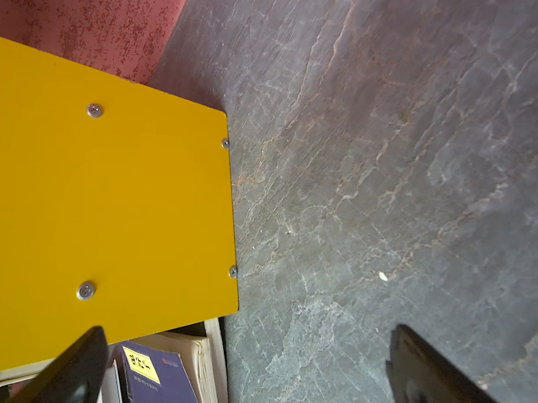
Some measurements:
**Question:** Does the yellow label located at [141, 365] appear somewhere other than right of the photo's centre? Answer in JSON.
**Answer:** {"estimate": "yes"}

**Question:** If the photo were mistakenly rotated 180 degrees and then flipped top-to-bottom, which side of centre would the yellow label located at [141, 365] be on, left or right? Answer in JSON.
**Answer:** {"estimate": "right"}

